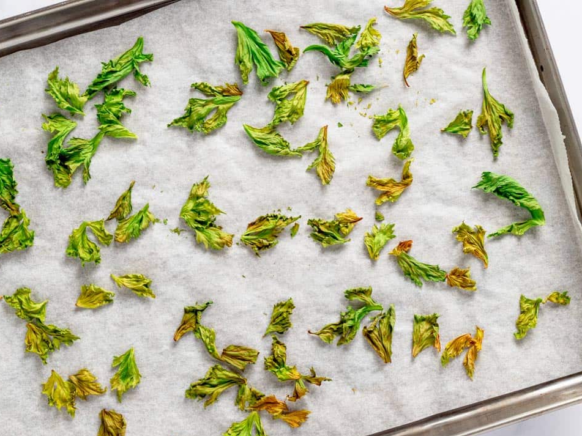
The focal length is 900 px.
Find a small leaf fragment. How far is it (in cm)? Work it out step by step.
Pixel: (492, 117)
Edges: (485, 67), (499, 155)
Apparent size = √((499 - 485)² + (155 - 67)²) = 89 px
Actual size ≈ 5.3 cm
Depth = focal length × actual size / apparent size = 900 × 5.3 / 89 = 53.6 cm
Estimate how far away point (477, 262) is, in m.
0.542
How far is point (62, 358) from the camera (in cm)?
53.6
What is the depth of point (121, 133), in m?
0.534
